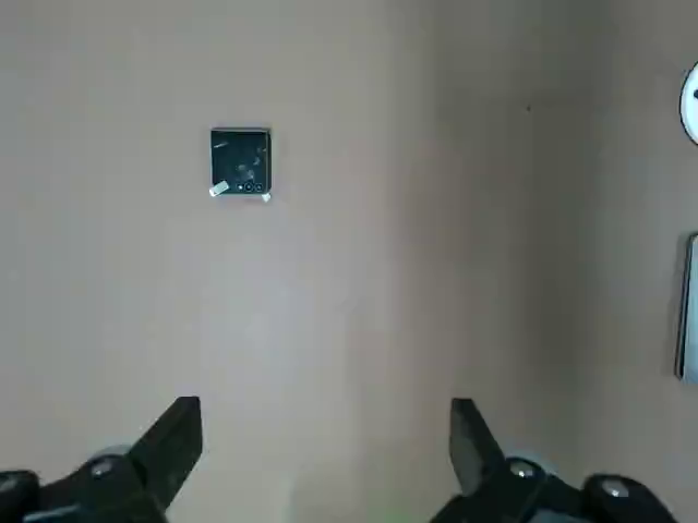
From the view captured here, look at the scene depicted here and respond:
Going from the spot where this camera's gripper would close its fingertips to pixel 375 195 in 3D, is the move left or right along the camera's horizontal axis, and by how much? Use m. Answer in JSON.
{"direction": "right", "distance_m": 0.041}

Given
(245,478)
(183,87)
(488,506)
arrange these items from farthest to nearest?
(245,478), (183,87), (488,506)

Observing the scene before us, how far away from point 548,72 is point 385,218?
0.280 metres

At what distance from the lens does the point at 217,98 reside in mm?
542

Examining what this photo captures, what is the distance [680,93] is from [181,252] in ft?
2.264

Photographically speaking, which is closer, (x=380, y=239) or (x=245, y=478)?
(x=380, y=239)

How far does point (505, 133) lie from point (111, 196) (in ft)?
1.730

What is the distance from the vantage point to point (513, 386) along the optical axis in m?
0.606

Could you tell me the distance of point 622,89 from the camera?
1.792ft

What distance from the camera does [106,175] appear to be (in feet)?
1.821

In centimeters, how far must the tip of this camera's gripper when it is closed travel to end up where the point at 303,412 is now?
48.2

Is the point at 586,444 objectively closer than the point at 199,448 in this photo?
No

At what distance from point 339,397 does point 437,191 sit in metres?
0.318

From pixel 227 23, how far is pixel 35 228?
37.2 centimetres

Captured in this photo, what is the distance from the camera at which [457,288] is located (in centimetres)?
58.4

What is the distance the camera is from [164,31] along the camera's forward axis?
20.77 inches

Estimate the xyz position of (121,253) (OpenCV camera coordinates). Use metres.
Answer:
(-0.311, -0.019, 0.571)

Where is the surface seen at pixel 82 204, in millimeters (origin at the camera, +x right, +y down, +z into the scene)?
(-359, -85, 560)

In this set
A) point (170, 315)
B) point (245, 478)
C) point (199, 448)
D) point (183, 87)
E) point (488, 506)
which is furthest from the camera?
point (245, 478)

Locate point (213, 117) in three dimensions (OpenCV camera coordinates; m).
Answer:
(-0.178, -0.195, 0.545)

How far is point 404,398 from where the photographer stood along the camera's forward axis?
0.606 meters

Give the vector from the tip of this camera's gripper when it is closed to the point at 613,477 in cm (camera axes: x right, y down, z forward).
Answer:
(6.6, -0.4, -6.4)

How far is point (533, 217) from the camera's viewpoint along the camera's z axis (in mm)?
571

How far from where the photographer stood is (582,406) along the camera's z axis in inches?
24.14

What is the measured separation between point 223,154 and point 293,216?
121 millimetres

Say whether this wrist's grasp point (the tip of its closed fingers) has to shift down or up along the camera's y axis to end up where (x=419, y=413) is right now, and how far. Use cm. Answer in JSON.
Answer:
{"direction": "down", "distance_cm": 16.0}
